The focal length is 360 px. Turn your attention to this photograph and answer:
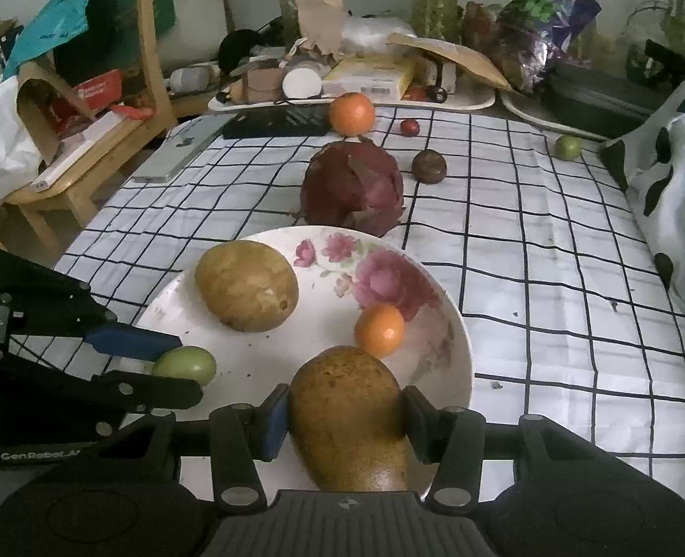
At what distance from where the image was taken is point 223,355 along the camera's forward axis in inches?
8.45

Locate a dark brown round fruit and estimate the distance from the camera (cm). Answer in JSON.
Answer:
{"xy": [429, 166], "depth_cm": 30.5}

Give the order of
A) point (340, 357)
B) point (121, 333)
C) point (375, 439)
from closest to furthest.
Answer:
point (375, 439), point (340, 357), point (121, 333)

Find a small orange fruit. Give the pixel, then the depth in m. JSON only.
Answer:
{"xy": [379, 330], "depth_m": 0.188}

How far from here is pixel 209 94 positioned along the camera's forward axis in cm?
83.1

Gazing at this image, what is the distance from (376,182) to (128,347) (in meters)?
0.178

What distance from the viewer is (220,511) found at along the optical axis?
0.049 m

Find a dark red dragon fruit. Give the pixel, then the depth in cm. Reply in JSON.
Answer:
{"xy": [352, 189], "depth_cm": 22.5}

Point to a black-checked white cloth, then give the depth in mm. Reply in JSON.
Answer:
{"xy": [545, 258], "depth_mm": 241}

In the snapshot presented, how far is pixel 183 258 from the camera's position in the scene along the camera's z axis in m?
0.288

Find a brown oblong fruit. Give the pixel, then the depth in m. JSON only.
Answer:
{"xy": [349, 416], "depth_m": 0.116}

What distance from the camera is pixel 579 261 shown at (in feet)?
0.772

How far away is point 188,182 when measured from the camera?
1.232ft

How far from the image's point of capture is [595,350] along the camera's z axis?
0.187 m

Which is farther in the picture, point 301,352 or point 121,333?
point 301,352

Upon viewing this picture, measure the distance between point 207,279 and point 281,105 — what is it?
34.6 cm

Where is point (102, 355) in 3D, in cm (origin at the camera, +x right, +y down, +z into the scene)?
(-18.4, 5.5, 22.8)

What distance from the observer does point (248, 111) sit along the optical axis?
0.451 meters

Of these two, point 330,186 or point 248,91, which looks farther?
point 248,91

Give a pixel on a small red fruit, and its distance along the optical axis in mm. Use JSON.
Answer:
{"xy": [409, 126], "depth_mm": 368}

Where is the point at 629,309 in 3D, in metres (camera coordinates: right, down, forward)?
(0.209, 0.018, 0.203)

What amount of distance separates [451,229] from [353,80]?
0.287 metres
